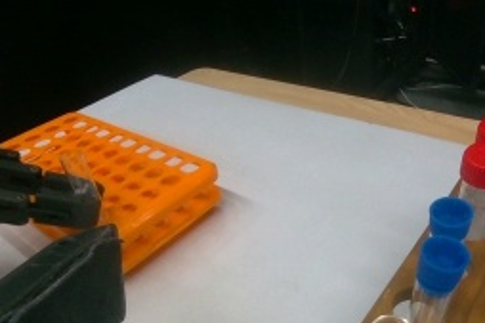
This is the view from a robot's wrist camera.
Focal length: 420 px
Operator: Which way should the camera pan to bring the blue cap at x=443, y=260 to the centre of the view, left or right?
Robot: right
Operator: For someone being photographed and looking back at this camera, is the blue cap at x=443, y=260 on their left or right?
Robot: left
